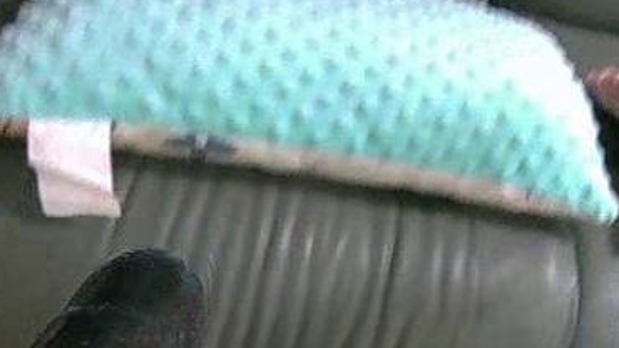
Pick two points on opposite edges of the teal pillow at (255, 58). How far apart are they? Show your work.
Physical size ≈ 39.9 cm
Endpoints: (12, 22), (592, 110)
Size in the image = sqrt((592 - 12)^2 + (110 - 22)^2) = 587 px
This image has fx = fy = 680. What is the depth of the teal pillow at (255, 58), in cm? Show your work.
Distance = focal length * physical size / size in the image = 680 * 39.9 / 587 = 46.2 cm
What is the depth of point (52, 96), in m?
0.391
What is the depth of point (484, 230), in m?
0.483
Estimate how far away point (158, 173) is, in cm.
43.9
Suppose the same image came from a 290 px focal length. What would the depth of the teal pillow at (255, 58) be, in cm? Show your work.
Distance = focal length * physical size / size in the image = 290 * 39.9 / 587 = 19.7 cm
